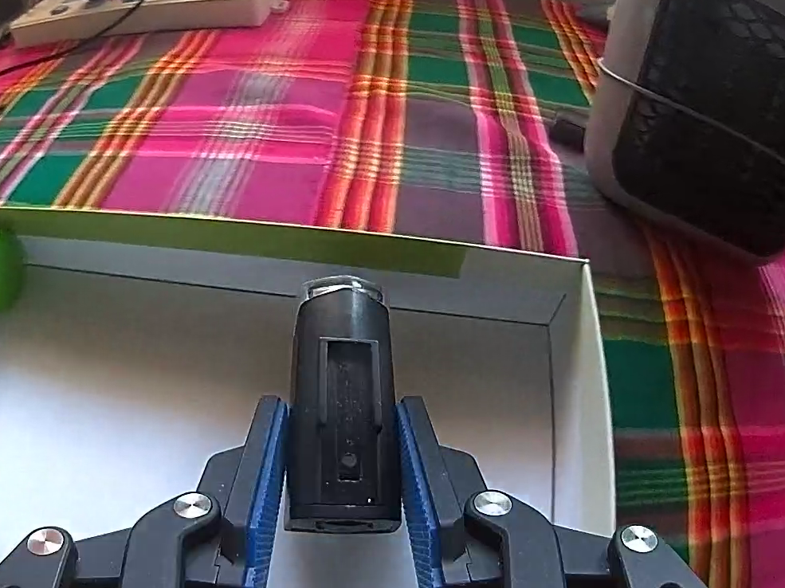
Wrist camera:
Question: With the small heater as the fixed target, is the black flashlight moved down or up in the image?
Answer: Up.

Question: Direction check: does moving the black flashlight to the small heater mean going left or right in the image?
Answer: Right.

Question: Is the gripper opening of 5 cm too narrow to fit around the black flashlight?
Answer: No.

